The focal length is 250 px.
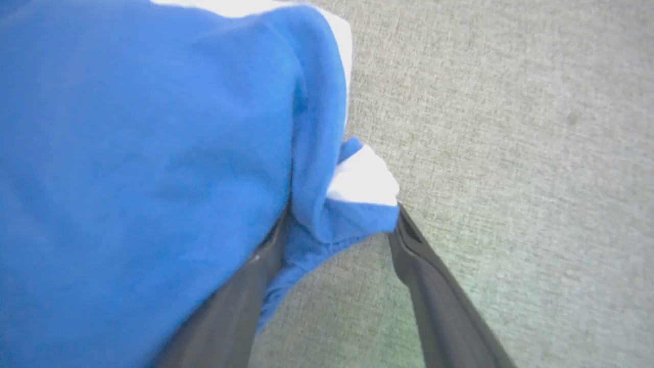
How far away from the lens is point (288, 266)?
93 mm

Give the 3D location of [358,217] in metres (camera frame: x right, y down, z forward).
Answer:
(0.010, 0.011, 0.081)

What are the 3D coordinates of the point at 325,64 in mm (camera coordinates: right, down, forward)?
(-1, -37, 79)

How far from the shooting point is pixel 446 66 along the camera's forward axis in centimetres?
11.2

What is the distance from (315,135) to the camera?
7.8 cm

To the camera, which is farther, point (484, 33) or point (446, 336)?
point (484, 33)

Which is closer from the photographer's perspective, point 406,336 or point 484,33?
point 406,336

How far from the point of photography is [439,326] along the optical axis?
6.1 cm

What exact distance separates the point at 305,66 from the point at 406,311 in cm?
9.5

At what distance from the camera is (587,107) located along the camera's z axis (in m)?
0.105

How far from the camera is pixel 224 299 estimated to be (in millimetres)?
64

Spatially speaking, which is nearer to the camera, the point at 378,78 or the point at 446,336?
the point at 446,336

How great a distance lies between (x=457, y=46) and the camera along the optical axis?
0.114 metres

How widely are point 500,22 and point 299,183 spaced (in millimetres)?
123

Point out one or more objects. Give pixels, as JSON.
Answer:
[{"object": "garment", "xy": [143, 153]}]

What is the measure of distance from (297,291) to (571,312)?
104 mm

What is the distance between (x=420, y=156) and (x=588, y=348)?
9.6cm

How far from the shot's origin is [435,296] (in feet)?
0.220
